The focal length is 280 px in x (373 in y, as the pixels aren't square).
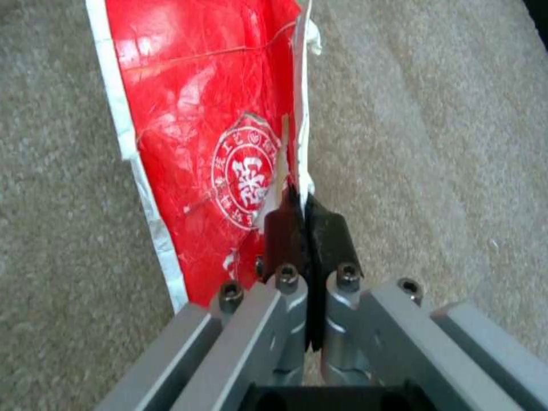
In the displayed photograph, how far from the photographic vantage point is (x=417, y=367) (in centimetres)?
6.4

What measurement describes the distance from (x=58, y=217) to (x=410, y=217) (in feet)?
0.711

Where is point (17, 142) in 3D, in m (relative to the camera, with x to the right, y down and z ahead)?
(-0.110, -0.020, 0.118)

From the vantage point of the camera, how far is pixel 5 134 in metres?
0.116

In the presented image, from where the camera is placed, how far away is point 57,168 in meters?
0.121

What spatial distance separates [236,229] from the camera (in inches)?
5.52

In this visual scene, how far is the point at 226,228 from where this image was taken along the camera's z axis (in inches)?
5.46

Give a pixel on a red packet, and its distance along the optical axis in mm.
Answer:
(199,131), 141 mm

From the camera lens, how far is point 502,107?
321 mm

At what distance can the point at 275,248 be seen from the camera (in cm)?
10.7

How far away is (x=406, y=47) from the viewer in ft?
0.859

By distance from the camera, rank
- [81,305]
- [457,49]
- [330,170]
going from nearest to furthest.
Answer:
[81,305] → [330,170] → [457,49]

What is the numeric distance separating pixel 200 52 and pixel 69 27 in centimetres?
6.3

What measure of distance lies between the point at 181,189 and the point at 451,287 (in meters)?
0.204

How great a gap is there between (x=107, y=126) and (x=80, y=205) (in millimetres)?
32

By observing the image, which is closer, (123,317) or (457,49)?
(123,317)

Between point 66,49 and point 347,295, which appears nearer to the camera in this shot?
point 347,295

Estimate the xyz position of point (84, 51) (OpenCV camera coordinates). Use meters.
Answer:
(-0.095, -0.058, 0.137)
